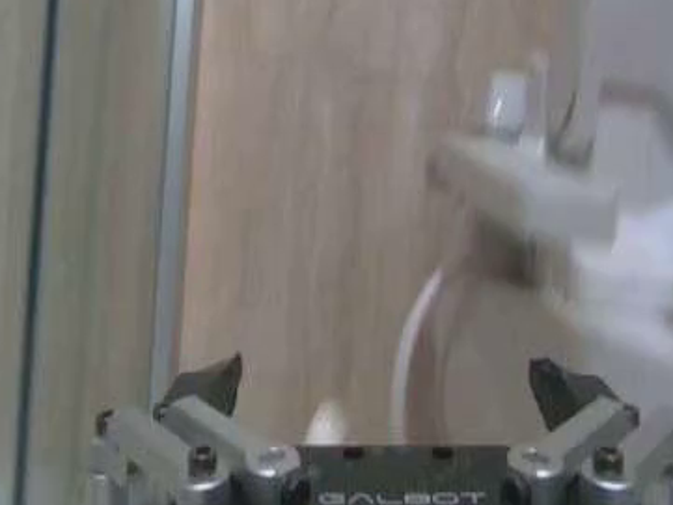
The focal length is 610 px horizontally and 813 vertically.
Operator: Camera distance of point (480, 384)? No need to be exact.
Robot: 61 cm
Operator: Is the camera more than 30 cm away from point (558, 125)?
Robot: yes
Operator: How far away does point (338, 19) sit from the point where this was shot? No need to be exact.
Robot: 89 cm
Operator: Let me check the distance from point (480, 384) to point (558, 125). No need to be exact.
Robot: 21 cm
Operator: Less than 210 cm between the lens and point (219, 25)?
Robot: yes
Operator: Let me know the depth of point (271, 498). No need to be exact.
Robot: 13 cm
